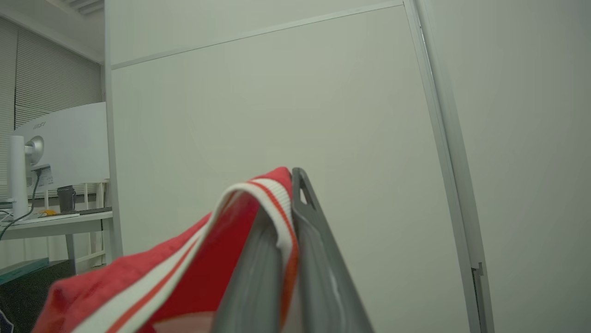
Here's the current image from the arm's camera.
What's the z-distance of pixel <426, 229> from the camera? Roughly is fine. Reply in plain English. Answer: Pixel <426, 229> lies at roughly 23 inches from the camera.
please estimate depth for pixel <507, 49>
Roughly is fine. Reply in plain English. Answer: Along the camera's viewing axis, pixel <507, 49> is 23 inches out.
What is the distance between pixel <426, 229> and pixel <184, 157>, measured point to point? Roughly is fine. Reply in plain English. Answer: The distance separating pixel <426, 229> and pixel <184, 157> is roughly 28 inches.
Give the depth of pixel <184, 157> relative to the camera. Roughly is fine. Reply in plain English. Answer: The camera sees pixel <184, 157> at a depth of 27 inches.
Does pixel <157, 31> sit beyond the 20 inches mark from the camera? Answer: yep
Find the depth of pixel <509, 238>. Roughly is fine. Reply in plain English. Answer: Pixel <509, 238> appears at a camera distance of 22 inches.
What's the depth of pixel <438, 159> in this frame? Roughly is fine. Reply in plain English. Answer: The camera is separated from pixel <438, 159> by 23 inches.
